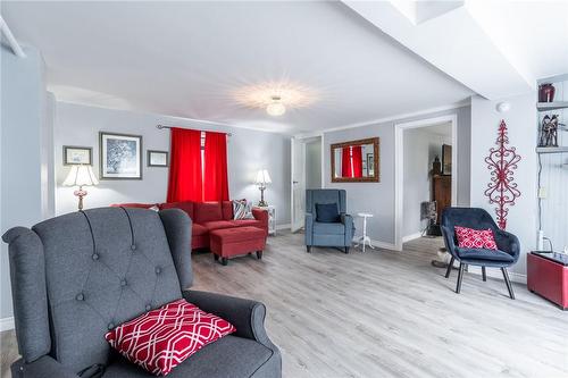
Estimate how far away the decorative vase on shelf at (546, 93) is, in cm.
287.0
